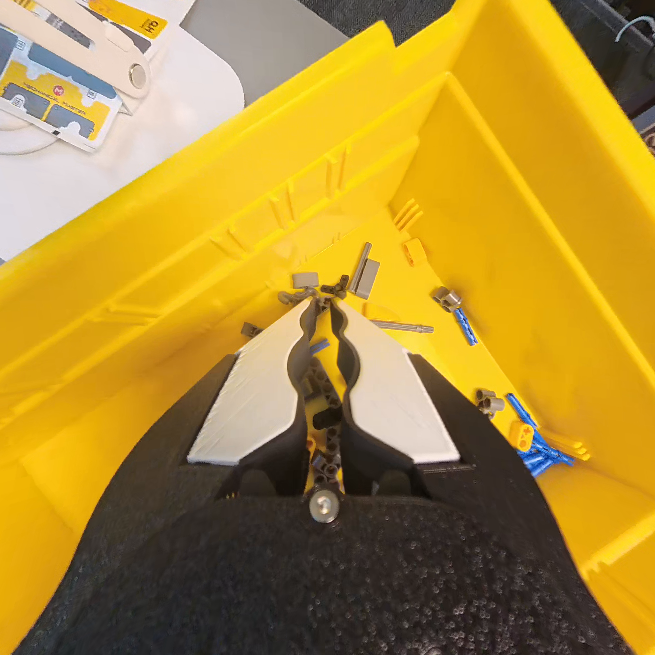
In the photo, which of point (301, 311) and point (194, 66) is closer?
point (301, 311)

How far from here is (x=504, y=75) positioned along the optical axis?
0.256 ft

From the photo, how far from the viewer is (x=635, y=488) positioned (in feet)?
0.43

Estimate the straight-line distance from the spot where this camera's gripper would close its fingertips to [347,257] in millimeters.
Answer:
32

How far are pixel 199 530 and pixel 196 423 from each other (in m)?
0.03

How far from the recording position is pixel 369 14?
86.5cm

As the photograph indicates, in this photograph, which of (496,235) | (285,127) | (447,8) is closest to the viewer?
(285,127)

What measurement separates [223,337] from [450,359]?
136 mm

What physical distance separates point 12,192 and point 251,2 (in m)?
0.18

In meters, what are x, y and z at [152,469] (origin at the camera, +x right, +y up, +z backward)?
(-0.039, -0.032, -0.061)

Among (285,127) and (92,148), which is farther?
(92,148)

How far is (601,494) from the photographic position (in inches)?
5.40

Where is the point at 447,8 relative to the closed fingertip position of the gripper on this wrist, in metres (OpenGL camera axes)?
(0.385, 1.006, -0.727)

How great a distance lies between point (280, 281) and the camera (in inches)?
6.35

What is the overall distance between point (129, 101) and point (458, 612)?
23.6cm

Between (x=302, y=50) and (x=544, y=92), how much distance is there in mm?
159

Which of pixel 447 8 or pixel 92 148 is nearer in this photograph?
pixel 92 148

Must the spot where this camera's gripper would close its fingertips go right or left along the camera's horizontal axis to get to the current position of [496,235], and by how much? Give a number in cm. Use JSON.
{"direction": "right", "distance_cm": 6.9}

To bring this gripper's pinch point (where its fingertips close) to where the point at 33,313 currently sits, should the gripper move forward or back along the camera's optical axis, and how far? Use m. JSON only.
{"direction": "back", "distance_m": 0.080}

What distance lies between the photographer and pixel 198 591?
1.63 inches

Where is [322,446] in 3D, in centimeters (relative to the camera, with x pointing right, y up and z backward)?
(-0.3, -6.9, -16.1)

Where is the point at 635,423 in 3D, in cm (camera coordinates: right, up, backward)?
(12.2, -3.8, -10.9)

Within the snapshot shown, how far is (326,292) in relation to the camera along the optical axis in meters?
0.16

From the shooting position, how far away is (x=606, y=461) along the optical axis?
0.447 ft

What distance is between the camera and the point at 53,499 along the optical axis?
0.513 ft

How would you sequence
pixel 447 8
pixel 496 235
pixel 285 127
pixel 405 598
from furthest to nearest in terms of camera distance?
pixel 447 8
pixel 496 235
pixel 285 127
pixel 405 598

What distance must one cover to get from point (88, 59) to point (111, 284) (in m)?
0.12
